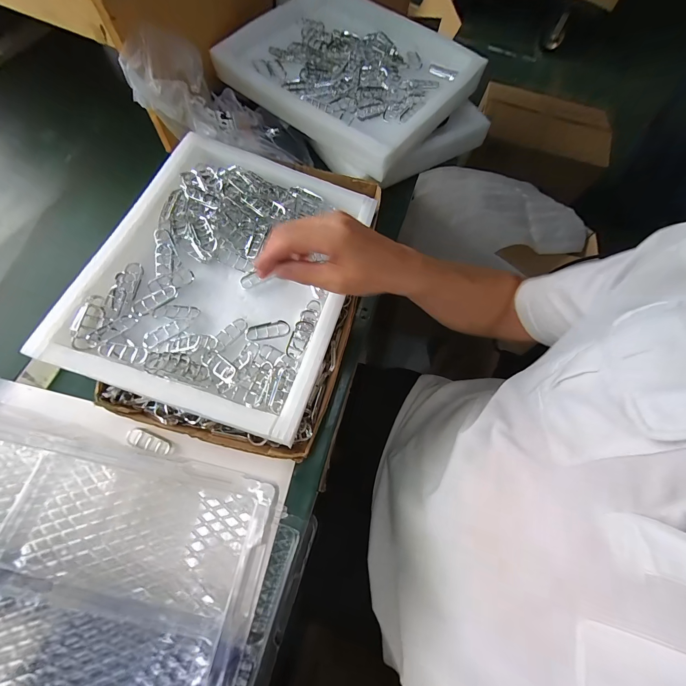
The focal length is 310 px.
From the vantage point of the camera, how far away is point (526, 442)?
0.309m

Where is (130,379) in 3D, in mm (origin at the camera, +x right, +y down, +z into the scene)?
(-214, 37, 315)

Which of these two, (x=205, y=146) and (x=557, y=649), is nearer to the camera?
(x=557, y=649)

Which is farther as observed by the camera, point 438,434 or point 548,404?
point 438,434

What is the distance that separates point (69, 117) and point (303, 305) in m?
0.674

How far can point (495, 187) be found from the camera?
100.4cm

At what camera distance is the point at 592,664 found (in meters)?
0.206

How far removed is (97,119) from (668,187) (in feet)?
6.824

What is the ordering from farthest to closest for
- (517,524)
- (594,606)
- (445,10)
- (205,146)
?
(445,10) → (205,146) → (517,524) → (594,606)

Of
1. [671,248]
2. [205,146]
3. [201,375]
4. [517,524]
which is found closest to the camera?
[671,248]

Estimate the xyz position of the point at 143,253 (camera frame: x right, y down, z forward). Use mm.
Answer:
(-242, -108, 379)

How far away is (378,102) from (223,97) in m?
0.262

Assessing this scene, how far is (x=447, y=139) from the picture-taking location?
1.730 ft

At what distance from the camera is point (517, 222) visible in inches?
37.61

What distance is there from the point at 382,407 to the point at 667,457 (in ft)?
1.578

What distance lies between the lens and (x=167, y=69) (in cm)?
42.6

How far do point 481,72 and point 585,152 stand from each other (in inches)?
40.75

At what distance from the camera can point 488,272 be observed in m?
0.408

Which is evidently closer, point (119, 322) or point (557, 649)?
point (557, 649)

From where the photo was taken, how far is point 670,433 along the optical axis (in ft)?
0.677

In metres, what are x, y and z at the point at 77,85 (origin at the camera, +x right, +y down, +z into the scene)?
(-0.496, -0.481, 0.583)

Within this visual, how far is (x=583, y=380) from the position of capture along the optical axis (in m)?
0.265

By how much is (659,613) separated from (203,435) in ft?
1.269
